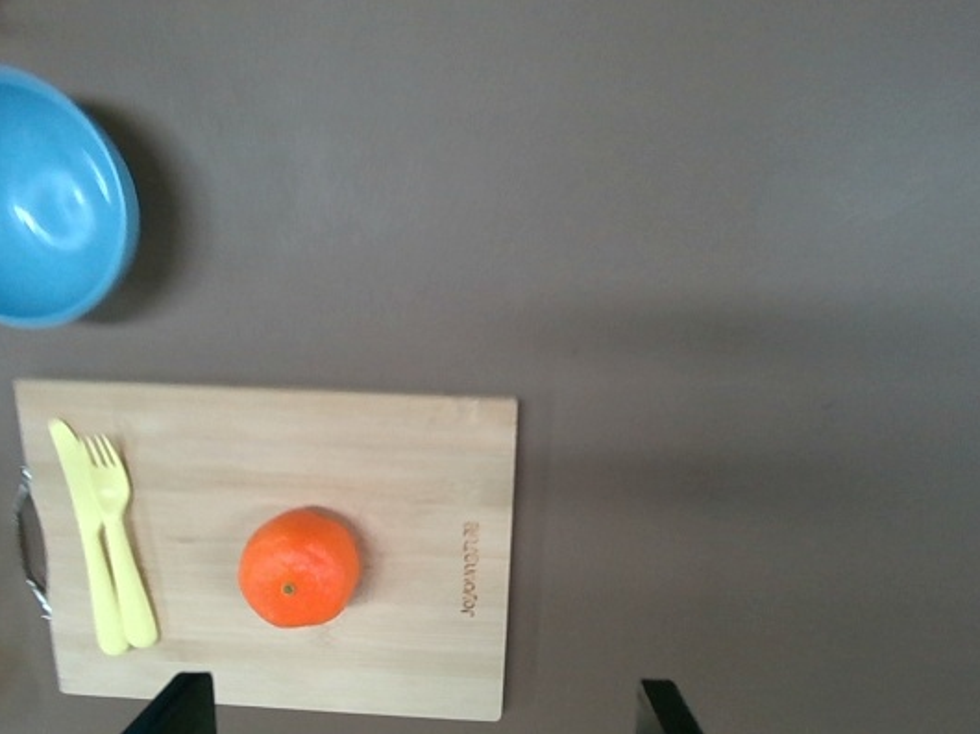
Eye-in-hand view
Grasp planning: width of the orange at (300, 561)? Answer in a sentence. To fit around the orange at (300, 561), the fingers should spread 7cm.
